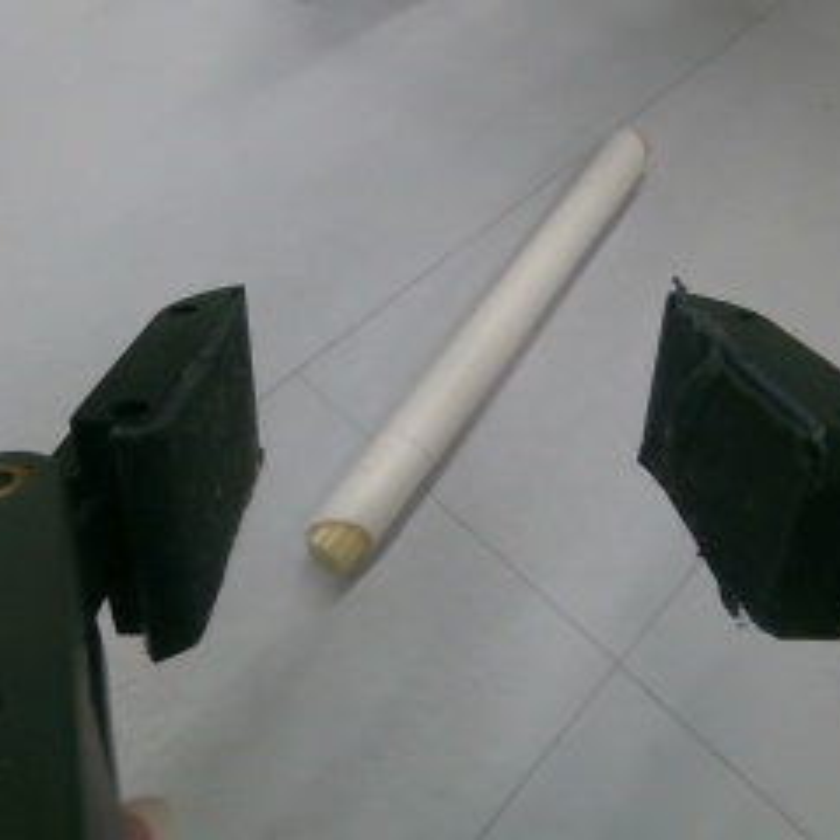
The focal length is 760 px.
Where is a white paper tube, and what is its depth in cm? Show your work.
Location: (484, 351)
Endpoints: (455, 334), (510, 372)
Size in the image = √((510 - 455)² + (372 - 334)²) = 67 px
True size ≈ 1.5 cm
Depth = focal length × true size / size in the image = 760 × 1.5 / 67 = 17.0 cm
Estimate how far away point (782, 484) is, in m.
0.081
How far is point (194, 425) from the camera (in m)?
0.085
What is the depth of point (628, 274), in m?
0.195
